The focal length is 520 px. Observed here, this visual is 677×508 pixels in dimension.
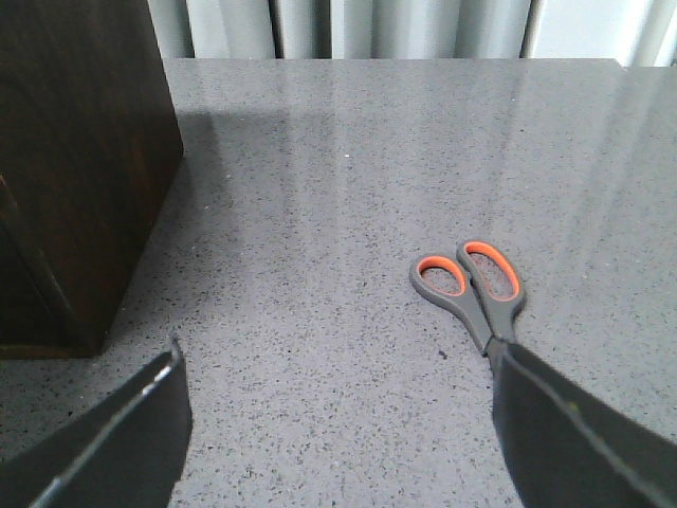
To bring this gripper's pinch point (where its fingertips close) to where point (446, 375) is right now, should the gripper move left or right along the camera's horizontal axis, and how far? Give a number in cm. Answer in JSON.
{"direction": "right", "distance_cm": 6.5}

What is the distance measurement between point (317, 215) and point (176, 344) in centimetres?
16.5

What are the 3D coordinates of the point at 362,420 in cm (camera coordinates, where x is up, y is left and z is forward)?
(-10.4, -1.1, 30.3)

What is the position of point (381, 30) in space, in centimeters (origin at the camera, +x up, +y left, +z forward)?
(28.6, -5.2, 70.2)

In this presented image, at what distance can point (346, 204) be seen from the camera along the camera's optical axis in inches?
18.13

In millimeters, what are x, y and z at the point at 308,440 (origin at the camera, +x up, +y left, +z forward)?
(-112, 19, 295)

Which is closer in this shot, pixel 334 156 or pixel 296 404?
pixel 296 404

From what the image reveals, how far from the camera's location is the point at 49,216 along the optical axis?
27.7 centimetres

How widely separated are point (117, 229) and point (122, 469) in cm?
31.1

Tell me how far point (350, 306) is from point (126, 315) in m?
0.157

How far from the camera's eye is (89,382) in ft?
1.060

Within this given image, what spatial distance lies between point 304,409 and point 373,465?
0.052 m

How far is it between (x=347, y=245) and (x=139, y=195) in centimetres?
16.6

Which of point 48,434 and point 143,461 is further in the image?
point 48,434

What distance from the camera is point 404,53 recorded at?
710 millimetres

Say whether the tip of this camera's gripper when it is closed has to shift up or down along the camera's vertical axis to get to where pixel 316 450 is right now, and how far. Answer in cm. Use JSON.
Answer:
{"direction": "down", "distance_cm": 8.4}

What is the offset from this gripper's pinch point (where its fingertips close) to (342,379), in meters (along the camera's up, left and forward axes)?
(-0.054, 0.001, 0.207)

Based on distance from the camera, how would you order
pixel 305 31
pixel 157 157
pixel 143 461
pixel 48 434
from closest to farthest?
1. pixel 143 461
2. pixel 48 434
3. pixel 157 157
4. pixel 305 31

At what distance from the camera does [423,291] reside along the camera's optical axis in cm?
37.2

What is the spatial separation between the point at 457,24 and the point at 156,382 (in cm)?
71.1

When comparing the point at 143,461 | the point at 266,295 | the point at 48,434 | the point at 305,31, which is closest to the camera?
the point at 143,461

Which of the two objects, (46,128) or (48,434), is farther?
(48,434)

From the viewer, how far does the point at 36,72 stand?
0.266 m

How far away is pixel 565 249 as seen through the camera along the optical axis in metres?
0.413

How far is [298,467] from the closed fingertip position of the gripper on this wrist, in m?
0.190

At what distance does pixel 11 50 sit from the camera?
24.6 cm

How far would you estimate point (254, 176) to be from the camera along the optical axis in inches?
19.45
